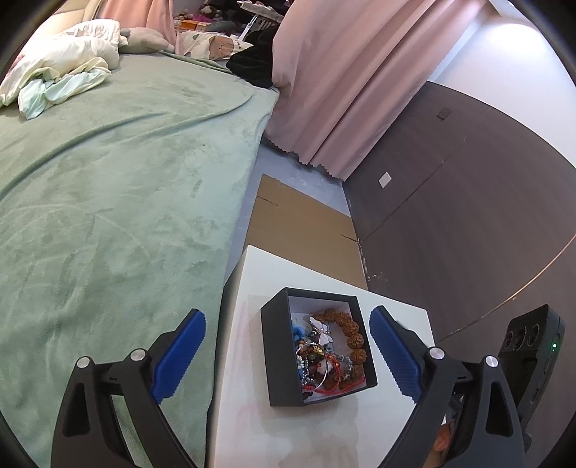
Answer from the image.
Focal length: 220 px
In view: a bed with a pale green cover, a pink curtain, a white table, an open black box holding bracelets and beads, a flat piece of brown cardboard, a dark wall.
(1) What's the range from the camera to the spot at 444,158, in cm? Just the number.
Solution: 86.4
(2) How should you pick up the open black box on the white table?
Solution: Grip it gently by its sides and keep it level so the jewellery inside doesn't spill out.
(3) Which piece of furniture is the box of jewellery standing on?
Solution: Table
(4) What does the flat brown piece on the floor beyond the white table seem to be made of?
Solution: Cardboard
